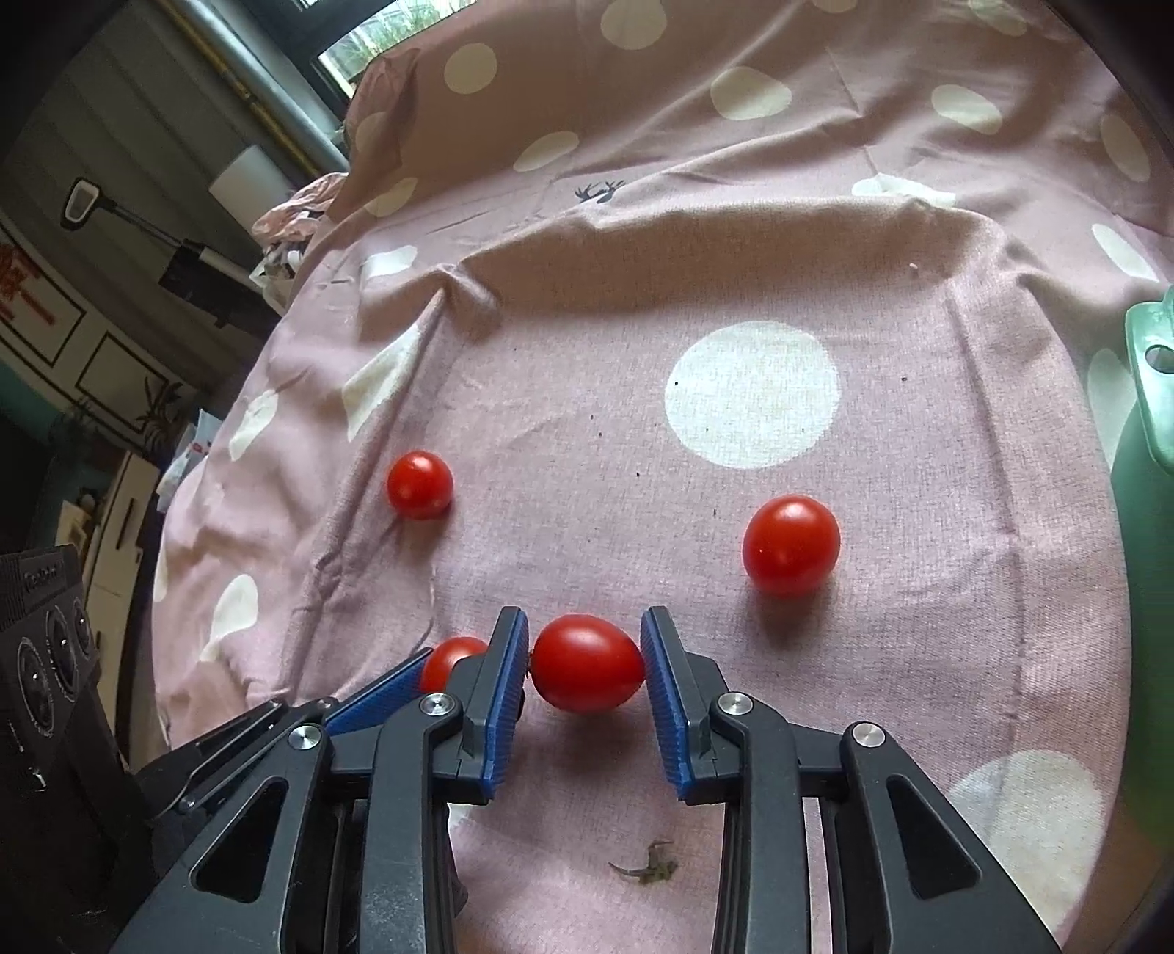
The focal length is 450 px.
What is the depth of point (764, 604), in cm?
12.5
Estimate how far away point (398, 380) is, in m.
0.194
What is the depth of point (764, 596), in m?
0.126
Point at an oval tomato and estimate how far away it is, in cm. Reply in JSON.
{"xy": [588, 663], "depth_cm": 11.2}
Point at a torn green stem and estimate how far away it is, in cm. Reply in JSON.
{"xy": [646, 870], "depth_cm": 9.9}
